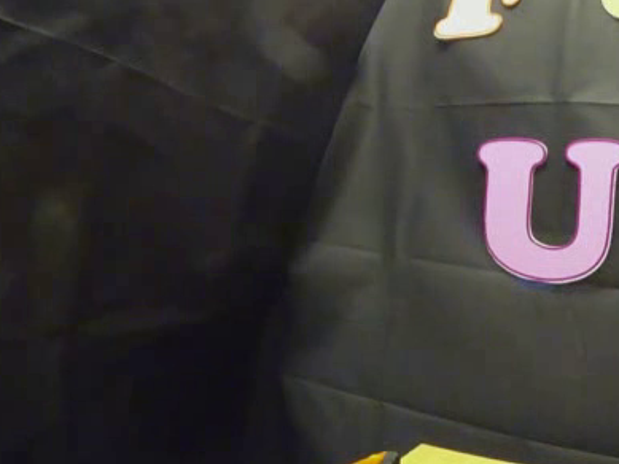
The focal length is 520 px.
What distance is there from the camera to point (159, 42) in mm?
671

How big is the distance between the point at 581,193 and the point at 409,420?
2.045ft

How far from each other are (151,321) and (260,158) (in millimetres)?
385

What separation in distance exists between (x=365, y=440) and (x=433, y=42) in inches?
40.43

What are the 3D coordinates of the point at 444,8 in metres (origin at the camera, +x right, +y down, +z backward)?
(0.277, -0.603, -1.065)

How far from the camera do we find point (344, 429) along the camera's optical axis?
3.438ft

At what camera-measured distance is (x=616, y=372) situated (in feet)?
2.293

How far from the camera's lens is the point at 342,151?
43.44 inches

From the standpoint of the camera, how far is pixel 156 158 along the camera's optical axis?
72.8 cm

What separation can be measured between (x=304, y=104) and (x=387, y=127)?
0.686 feet

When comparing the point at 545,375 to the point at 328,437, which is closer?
the point at 545,375

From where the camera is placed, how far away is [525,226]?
2.767 ft

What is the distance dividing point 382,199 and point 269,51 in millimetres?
426

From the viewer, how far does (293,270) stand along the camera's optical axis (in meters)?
1.091

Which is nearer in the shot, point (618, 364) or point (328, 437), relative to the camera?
point (618, 364)

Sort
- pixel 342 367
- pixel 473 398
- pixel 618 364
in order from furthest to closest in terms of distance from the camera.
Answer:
pixel 342 367 > pixel 473 398 > pixel 618 364

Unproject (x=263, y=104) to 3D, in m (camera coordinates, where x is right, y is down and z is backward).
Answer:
(-0.098, -0.257, -0.909)

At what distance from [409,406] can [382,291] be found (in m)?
0.275

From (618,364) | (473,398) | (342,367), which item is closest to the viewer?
(618,364)

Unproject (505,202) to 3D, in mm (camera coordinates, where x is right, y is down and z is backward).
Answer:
(359, -62, -877)

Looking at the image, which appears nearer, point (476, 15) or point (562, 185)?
point (562, 185)

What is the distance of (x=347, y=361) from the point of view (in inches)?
41.23

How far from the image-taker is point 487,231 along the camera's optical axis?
2.950ft
